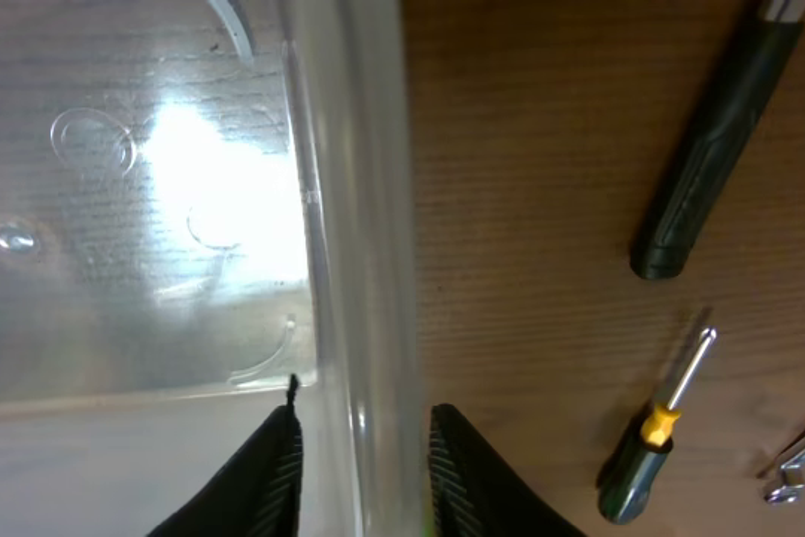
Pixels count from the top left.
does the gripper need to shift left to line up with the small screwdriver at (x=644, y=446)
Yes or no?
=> no
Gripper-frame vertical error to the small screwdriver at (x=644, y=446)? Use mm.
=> 104mm down
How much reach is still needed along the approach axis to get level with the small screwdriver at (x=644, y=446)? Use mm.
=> 104mm
